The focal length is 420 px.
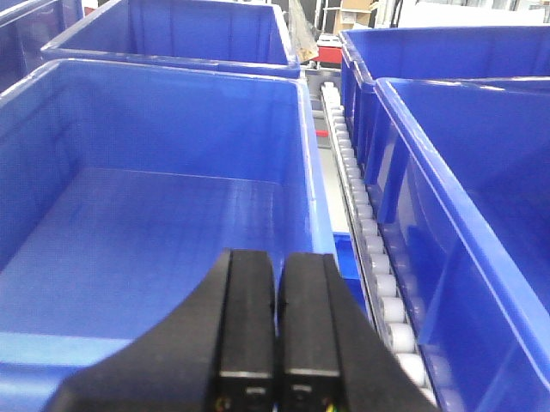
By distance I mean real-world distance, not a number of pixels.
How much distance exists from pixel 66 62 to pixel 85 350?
43.2 cm

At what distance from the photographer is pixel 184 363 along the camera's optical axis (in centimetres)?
6.9

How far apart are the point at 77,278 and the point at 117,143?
21.6 centimetres

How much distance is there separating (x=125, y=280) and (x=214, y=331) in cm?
40.0

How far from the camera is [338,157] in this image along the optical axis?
2.572 feet

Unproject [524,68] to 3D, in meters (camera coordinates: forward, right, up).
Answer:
(0.905, 0.553, 0.254)

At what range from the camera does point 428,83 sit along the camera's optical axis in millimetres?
586

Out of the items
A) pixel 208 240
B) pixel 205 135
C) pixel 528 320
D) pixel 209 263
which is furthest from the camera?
pixel 205 135

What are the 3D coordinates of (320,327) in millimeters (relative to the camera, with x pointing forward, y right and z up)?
(88, 12, -29)

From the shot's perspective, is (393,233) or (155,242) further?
(393,233)

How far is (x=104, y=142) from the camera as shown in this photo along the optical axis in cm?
59.2

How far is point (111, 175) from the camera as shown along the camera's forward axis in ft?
1.987

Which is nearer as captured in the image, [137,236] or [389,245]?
[137,236]

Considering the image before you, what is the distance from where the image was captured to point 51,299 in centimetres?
42.1

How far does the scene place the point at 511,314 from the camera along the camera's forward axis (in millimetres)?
253

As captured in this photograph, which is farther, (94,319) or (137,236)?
(137,236)

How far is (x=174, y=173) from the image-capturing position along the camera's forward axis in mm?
622

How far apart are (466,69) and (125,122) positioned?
2.367 feet

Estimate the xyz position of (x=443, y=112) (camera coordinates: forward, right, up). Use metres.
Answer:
(0.603, 0.253, 0.106)

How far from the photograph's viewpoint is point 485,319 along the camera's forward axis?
0.301m

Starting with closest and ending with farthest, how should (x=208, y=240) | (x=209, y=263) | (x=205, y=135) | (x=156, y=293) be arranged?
(x=156, y=293) → (x=209, y=263) → (x=208, y=240) → (x=205, y=135)

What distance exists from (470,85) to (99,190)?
527 mm

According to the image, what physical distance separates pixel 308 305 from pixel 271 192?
50.9 cm
